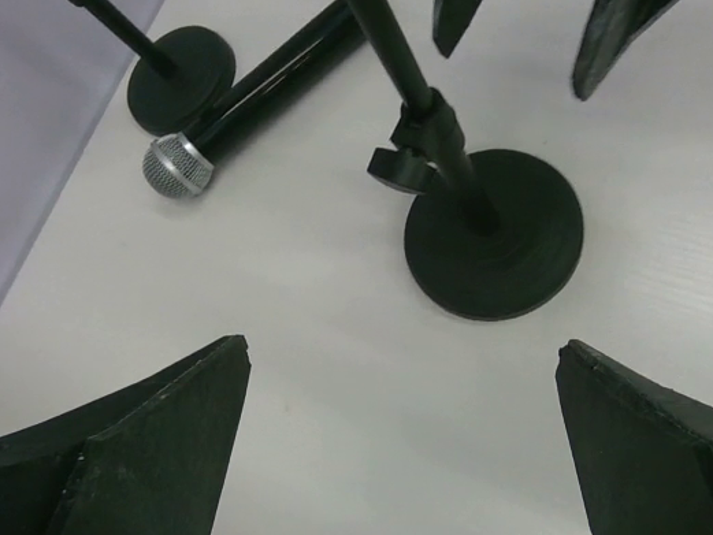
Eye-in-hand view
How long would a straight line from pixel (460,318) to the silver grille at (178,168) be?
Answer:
0.241 metres
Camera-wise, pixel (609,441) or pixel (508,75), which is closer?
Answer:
pixel (609,441)
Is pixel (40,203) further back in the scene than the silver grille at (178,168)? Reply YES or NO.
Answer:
YES
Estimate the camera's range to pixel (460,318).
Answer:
0.336 metres
